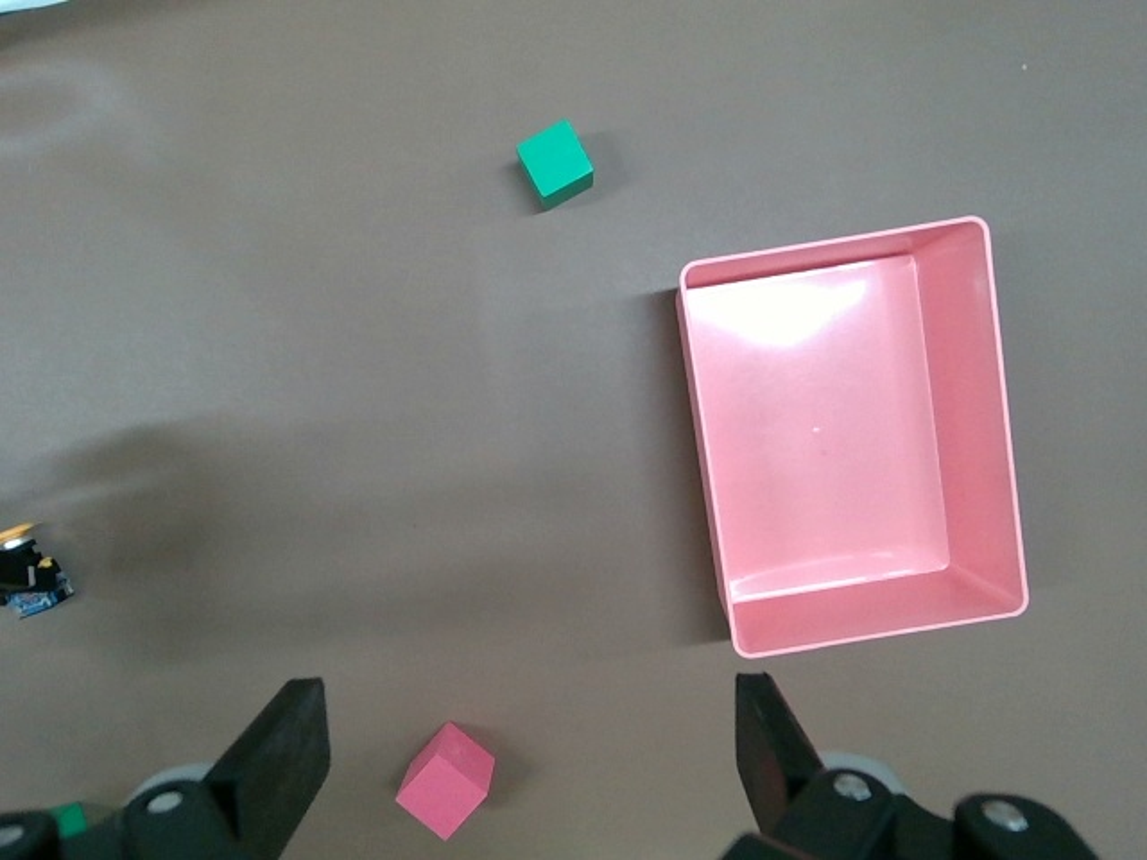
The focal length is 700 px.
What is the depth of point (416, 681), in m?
0.670
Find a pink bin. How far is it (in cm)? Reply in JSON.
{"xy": [834, 249], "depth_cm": 56.2}
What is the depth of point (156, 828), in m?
0.097
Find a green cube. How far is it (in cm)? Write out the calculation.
Position in the image: (556, 163)
Endpoints: (527, 178), (585, 149)
Span in pixels = sqrt((585 - 527)**2 + (178 - 149)**2) = 65 px
Physical span ~ 5.3 cm
Distance from the camera = focal length * physical span / span in pixels = 700 * 5.3 / 65 = 57.1 cm
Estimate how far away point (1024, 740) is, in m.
0.672
